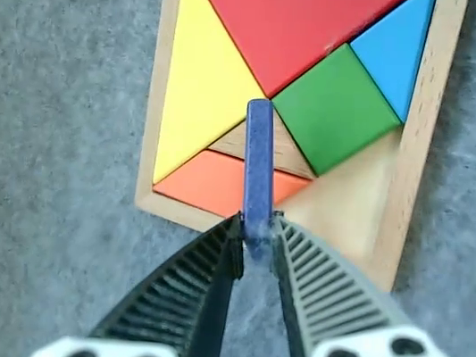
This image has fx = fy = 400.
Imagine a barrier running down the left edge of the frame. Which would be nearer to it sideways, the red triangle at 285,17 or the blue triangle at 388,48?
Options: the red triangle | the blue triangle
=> the red triangle
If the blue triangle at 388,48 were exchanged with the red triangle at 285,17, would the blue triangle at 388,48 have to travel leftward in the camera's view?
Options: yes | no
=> yes
